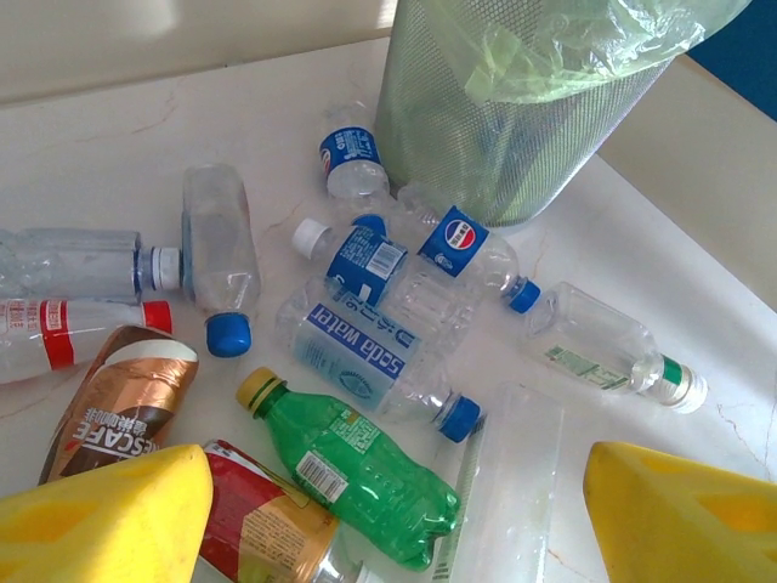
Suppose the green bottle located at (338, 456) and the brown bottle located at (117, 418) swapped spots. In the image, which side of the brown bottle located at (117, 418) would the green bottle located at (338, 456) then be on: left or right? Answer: left
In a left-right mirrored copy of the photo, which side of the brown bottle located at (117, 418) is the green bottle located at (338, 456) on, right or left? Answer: left
